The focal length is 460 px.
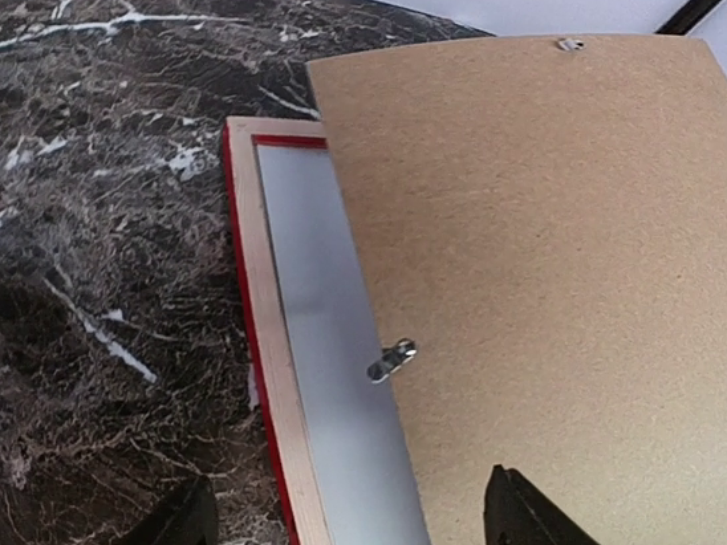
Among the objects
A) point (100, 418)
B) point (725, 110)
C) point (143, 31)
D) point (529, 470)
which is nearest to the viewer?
point (529, 470)

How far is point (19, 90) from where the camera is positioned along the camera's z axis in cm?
23.7

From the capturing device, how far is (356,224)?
0.629ft

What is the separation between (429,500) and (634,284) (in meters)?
0.138

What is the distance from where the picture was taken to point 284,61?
35.0 centimetres

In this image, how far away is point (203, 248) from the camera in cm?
25.6

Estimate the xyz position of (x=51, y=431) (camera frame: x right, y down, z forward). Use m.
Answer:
(-0.154, 0.081, 0.179)

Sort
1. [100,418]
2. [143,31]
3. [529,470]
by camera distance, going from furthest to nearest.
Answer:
[143,31], [100,418], [529,470]

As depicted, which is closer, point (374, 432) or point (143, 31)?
point (374, 432)

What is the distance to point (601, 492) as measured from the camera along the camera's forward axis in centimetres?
17.1

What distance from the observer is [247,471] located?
8.49 inches

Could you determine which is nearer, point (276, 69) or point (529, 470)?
point (529, 470)

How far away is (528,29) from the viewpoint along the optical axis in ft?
1.892

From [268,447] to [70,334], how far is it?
4.76 inches

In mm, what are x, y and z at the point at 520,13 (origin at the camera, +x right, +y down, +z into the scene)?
(227, -363, 547)

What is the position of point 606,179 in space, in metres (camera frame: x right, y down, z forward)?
(0.125, -0.046, 0.207)

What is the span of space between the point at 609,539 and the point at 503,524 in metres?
0.136

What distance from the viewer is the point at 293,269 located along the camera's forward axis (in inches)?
10.84

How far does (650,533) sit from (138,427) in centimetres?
25.8

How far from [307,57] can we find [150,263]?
233 millimetres

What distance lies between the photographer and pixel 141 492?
0.618ft

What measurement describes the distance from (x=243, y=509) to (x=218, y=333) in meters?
0.096
